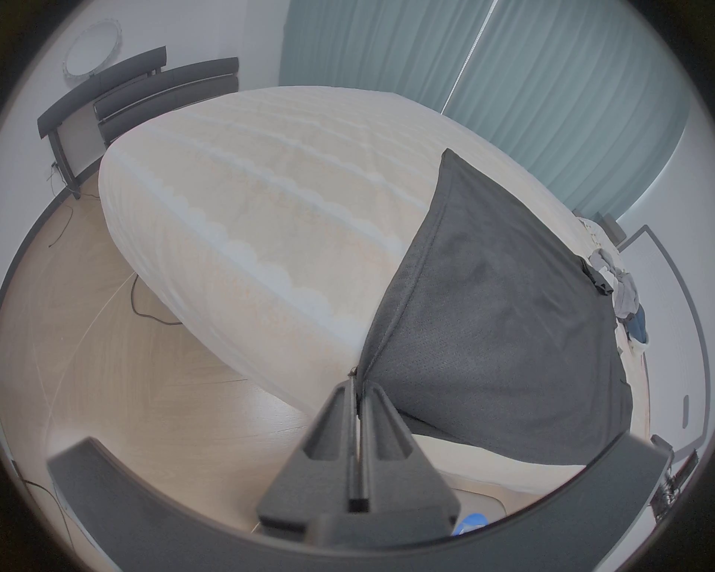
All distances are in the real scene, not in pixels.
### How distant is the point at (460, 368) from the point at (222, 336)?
6.0 in

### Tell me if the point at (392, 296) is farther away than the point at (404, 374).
Yes

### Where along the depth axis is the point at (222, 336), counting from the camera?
4.3 in

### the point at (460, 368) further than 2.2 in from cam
Yes

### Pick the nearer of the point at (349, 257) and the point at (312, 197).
The point at (349, 257)

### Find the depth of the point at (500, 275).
6.1 in

